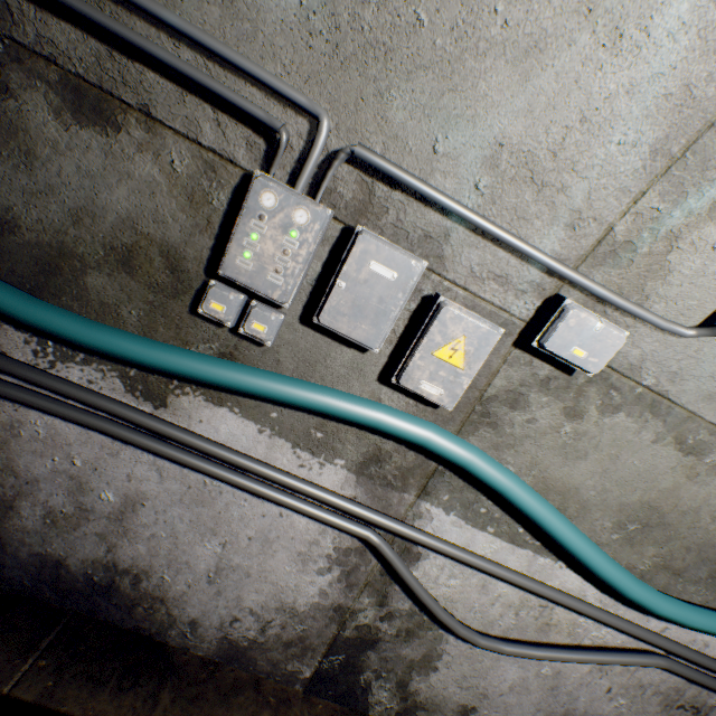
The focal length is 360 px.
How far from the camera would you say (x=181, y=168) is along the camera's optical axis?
1338 mm

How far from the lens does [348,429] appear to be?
65.1 inches

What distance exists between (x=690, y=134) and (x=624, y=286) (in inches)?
20.0

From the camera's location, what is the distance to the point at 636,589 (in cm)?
171

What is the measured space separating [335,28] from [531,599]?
103 inches

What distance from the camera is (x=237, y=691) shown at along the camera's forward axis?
180 centimetres

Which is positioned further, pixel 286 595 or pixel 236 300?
pixel 286 595

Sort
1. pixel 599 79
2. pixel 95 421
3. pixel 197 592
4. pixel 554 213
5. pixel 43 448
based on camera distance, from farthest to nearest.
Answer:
pixel 197 592, pixel 43 448, pixel 95 421, pixel 554 213, pixel 599 79

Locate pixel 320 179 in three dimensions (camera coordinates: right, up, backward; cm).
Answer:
(-13, 64, -129)

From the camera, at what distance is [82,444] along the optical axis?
5.28 ft

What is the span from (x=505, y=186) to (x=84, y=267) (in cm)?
165

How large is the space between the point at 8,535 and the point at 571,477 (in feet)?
8.78

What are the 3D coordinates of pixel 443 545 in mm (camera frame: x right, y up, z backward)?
(409, -895, -1710)

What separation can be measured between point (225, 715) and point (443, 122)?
268 cm

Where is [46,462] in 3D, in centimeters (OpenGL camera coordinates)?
(-140, -47, -161)

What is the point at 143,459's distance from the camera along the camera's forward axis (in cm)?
165

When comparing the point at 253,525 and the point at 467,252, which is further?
the point at 253,525

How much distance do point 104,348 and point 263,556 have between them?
121cm

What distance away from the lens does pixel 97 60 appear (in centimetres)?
121

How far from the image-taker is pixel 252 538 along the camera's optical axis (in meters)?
1.76

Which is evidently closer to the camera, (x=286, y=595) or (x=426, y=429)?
(x=426, y=429)

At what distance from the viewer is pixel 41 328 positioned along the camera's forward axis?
1345mm

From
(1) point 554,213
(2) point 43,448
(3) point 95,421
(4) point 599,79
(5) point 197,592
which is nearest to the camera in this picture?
(4) point 599,79
